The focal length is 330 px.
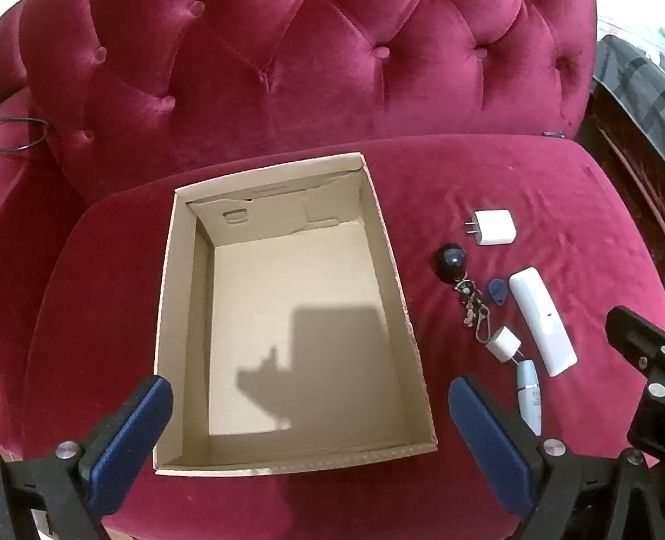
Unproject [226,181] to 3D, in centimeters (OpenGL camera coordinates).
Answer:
(-11.6, 9.8, -34.6)

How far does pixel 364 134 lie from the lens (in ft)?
1.76

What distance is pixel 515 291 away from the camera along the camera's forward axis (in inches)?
14.35

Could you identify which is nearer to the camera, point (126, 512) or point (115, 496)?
point (115, 496)

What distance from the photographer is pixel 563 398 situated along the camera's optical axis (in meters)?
0.30

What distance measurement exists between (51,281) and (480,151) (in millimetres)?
793

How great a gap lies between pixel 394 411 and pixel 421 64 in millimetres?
493

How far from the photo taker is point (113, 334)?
38.4cm

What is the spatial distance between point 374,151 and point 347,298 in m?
0.27

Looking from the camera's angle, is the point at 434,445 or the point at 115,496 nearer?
the point at 115,496

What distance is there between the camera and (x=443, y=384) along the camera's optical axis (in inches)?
12.93

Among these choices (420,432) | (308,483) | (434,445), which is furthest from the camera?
(308,483)

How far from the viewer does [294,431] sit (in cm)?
31.2

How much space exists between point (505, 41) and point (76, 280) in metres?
0.83

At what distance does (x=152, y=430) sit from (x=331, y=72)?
20.11 inches

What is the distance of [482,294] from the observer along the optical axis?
373 millimetres

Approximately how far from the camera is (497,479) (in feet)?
0.23

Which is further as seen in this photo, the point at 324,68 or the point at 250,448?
the point at 324,68

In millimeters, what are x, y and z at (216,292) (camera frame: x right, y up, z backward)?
(-145, -28, -402)

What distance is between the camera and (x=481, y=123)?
52.0 centimetres

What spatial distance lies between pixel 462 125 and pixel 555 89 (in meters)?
0.22

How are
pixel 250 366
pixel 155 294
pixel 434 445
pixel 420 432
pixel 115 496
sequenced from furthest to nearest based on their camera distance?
pixel 155 294 > pixel 250 366 > pixel 420 432 > pixel 434 445 > pixel 115 496

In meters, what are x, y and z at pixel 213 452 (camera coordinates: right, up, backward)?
(-0.125, -0.195, -0.303)
